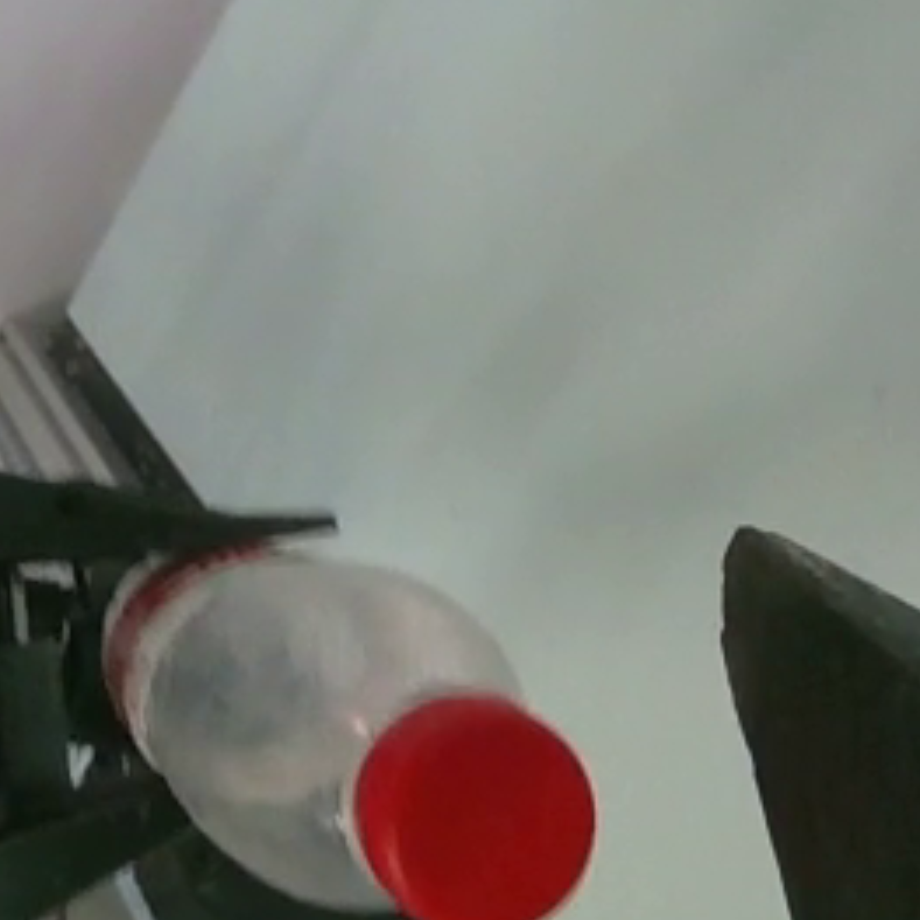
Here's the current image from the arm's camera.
Which direction, left or right, is a sideways-moving arm going if it passes over the red cap seen at (470, 802) before the bottle seen at (330, 715)? Return JSON.
Answer:
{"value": "left"}
If you subtract the horizontal image position of the red cap seen at (470, 802) from that of the bottle seen at (330, 715), measured from the left edge, is the result positive? Return JSON.
Answer:
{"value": "no"}
